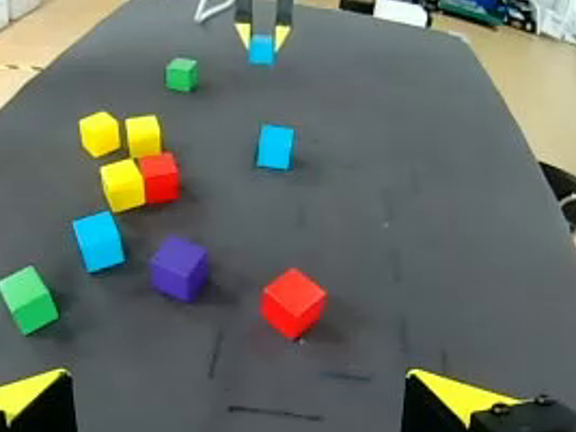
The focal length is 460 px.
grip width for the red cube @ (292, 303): 38 millimetres
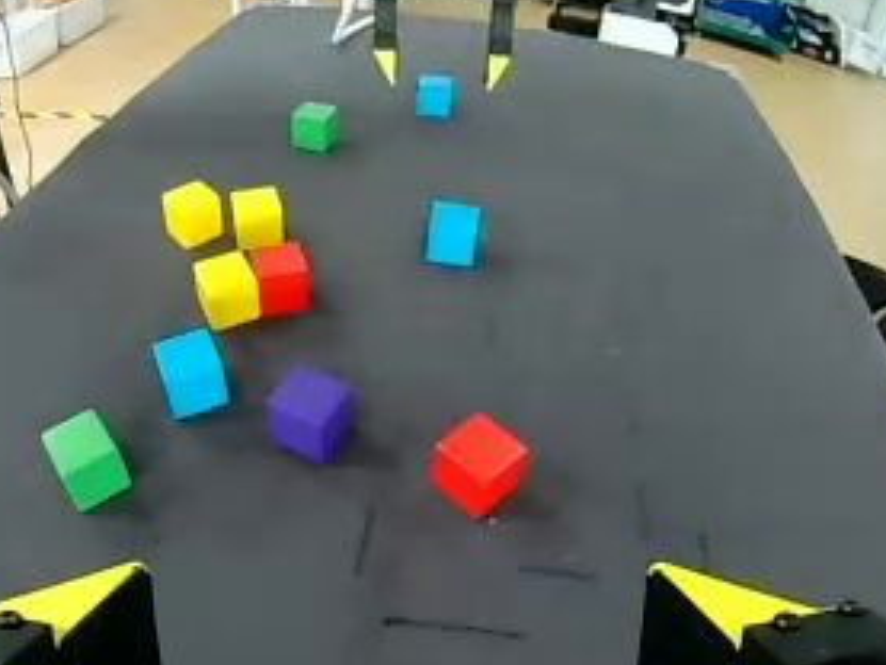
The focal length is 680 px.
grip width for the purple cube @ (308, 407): 39 millimetres
